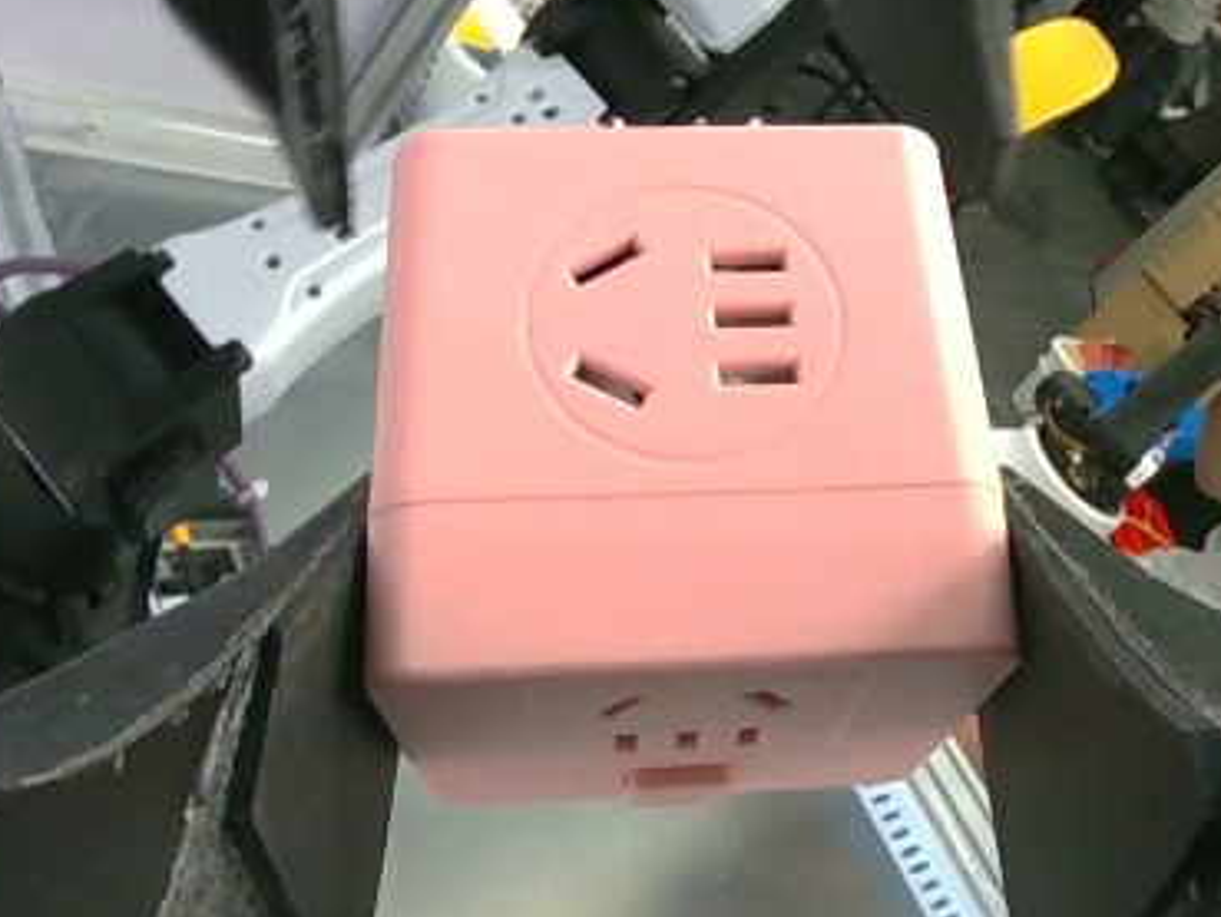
Width of the pink cube please. I need it in mm. No need to be exact. -> 57 millimeters
